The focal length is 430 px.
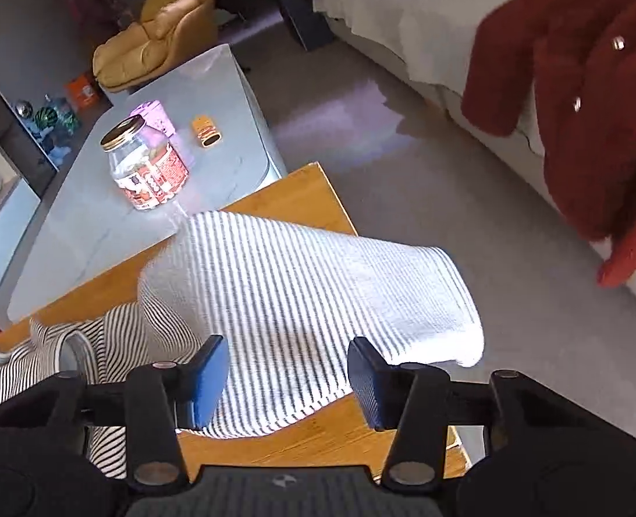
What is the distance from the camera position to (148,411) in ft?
0.237

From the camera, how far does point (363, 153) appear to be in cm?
134.3

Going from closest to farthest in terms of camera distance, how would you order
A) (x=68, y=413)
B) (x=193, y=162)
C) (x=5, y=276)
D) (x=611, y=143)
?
(x=68, y=413) < (x=611, y=143) < (x=193, y=162) < (x=5, y=276)

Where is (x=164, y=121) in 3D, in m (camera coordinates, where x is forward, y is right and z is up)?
(0.906, -0.344, 0.310)

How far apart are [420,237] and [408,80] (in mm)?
652

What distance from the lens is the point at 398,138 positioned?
4.320 feet

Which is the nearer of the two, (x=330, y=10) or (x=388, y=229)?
(x=388, y=229)

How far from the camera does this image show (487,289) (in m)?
0.856

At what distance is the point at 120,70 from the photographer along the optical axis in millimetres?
2019

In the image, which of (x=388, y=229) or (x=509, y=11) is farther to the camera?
(x=388, y=229)

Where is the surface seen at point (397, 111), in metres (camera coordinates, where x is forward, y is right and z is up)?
(1.422, 0.280, 0.502)

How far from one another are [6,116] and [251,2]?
266.0 centimetres

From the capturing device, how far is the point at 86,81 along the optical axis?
151.91 inches

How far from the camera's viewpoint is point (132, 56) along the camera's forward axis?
1.983 m

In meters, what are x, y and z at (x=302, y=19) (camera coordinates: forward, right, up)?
(2.068, -0.066, 1.270)

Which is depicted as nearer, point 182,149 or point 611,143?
point 611,143

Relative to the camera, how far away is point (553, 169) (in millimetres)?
512

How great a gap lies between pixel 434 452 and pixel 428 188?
1.115m

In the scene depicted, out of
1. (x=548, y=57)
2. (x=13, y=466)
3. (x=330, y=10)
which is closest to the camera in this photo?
(x=13, y=466)

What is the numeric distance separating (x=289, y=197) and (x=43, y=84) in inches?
158.03

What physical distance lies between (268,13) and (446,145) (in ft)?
10.028

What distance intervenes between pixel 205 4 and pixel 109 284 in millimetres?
2125

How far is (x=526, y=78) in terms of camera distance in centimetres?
60.2
